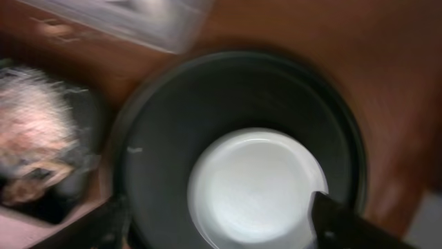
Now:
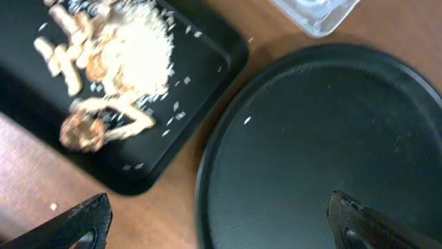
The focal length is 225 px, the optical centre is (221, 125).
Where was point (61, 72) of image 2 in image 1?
out of view
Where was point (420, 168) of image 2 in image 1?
[304, 121]
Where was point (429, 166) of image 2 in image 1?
[312, 116]
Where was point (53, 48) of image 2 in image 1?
out of view
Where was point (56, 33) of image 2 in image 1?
out of view
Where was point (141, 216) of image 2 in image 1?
hidden
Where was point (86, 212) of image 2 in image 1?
on the gripper
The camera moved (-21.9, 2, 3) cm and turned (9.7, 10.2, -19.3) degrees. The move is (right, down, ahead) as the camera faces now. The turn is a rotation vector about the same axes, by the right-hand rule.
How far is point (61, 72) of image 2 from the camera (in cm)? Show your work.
Same point in image 1: out of view, so can't triangulate
Depth ≈ 21.9 cm
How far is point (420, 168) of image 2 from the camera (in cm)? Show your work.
Same point in image 1: (304, 121)
Lens distortion: small
With the camera's turn undone = (304, 121) rotated by (-9.7, -10.2, 19.3) degrees = (253, 179)
Shift in x = 253 − 420 = -167 px
Pixels from centre = 253 − 221 = 32 px
Depth = (focal length × move right − pixels from centre × move ahead) ÷ shift = (225 × (-21.9) − 32 × 3) ÷ (-167) = (-4927.5 − 96) ÷ (-167) = -5023.5 ÷ (-167) = 30.1 cm
